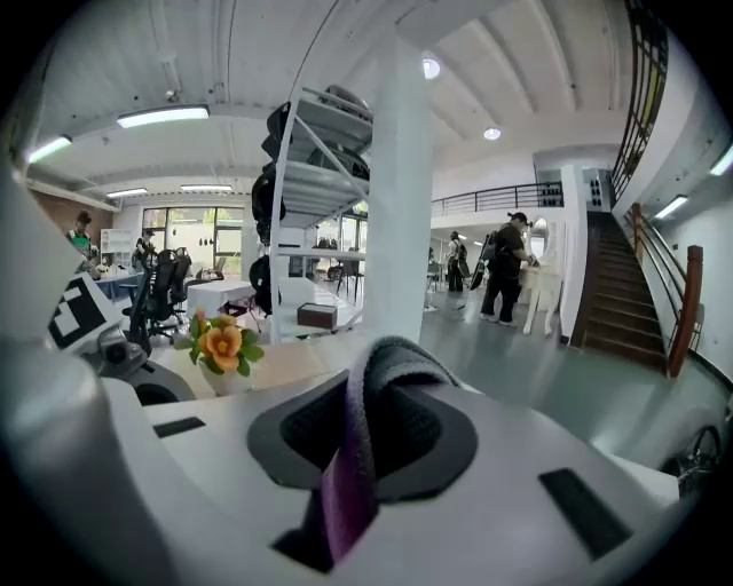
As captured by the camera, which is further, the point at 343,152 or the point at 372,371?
the point at 343,152

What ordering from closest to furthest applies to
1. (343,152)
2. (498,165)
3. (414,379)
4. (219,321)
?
(414,379), (219,321), (343,152), (498,165)

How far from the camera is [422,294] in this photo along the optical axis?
2.808 ft

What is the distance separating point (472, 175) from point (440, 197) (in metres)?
1.398

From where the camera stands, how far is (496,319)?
2.009 m

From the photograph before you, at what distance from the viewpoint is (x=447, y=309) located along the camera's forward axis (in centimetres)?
266.5

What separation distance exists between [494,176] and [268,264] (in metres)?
6.820

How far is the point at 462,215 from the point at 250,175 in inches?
246.47

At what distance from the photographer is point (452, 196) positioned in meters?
5.495

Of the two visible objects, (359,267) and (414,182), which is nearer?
(414,182)

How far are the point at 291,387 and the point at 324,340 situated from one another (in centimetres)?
41.1

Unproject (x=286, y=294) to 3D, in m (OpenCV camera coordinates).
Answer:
(-0.733, 0.064, 1.486)

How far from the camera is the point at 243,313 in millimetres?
1808

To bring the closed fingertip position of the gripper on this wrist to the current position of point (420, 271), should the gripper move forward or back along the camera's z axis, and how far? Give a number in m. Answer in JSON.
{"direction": "forward", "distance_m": 0.716}

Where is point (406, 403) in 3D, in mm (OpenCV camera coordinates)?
(17, 53, 69)

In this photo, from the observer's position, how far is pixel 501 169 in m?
4.117

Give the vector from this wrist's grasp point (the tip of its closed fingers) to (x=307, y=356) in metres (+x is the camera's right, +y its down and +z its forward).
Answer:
(-0.133, 0.107, 0.267)

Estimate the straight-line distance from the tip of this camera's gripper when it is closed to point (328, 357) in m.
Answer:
0.306

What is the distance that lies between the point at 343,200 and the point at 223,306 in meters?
1.489

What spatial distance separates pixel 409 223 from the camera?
2.427 ft

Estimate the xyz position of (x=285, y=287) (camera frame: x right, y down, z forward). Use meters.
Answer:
(-0.885, 0.002, 1.767)

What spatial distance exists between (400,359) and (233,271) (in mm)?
5841

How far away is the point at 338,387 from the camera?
7.8 cm

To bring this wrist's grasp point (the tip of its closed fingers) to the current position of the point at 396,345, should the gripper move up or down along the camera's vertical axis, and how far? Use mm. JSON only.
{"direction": "up", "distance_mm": 19}

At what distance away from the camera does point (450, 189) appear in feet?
17.916

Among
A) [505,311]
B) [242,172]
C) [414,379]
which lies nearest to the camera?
[414,379]

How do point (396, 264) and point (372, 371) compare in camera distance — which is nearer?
point (372, 371)
